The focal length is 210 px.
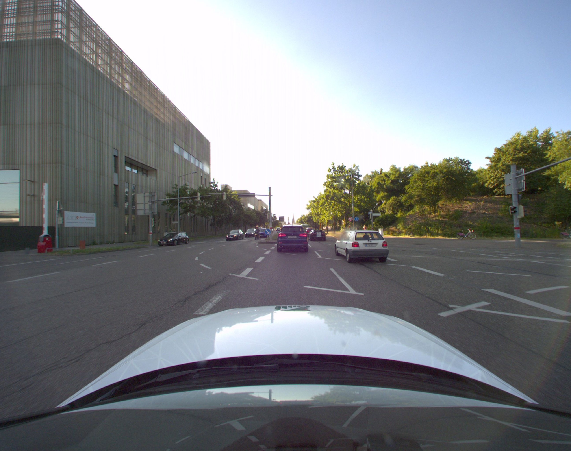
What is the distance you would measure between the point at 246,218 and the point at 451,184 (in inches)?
2077

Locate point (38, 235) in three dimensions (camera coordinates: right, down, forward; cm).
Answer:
(-2401, 111, 2039)

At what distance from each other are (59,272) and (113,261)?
3.10 metres

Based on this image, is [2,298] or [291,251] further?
[291,251]

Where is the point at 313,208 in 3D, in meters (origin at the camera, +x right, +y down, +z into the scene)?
(6.11, -3.98, 55.09)

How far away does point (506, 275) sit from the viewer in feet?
20.7

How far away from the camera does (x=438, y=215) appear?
32.1m

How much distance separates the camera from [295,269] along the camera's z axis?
25.9 ft

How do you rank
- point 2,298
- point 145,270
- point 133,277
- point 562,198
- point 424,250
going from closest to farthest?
point 2,298 < point 133,277 < point 145,270 < point 424,250 < point 562,198

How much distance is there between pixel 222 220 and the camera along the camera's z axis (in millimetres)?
52760

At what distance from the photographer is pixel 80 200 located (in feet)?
78.8

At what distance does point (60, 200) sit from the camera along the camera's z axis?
22.0m

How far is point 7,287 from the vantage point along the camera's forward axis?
645 centimetres

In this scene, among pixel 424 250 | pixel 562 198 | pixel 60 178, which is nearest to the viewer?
pixel 424 250

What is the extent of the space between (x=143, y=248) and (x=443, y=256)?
25242 mm

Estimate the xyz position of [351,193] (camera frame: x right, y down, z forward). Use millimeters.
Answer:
(10087, -4838, 34609)

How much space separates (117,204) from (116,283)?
1160 inches

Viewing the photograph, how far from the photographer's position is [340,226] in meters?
74.0

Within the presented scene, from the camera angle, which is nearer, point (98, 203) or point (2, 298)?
point (2, 298)

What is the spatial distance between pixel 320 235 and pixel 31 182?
101 ft

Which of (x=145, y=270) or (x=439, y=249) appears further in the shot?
(x=439, y=249)

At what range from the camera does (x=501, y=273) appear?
6609mm

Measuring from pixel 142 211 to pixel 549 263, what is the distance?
106 feet
